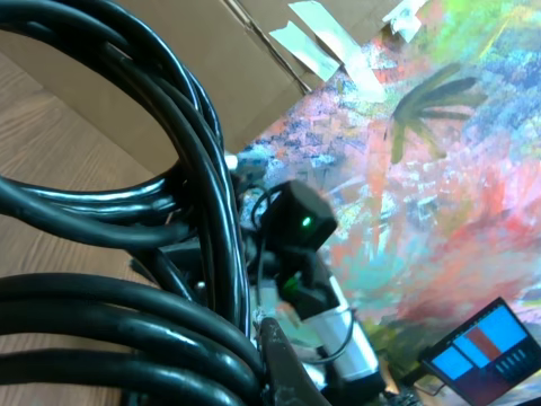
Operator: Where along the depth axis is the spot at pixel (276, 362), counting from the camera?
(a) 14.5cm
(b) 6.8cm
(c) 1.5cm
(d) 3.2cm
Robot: b
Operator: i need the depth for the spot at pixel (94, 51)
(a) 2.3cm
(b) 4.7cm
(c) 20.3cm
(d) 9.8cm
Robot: d
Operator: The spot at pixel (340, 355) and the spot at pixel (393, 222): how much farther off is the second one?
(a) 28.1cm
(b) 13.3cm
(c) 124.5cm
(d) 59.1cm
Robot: d
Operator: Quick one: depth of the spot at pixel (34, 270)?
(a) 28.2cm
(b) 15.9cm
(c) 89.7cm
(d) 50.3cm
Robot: d
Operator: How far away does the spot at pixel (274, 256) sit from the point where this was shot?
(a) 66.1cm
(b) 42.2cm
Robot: b
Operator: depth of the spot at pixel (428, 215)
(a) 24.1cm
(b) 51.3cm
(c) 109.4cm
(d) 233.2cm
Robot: c
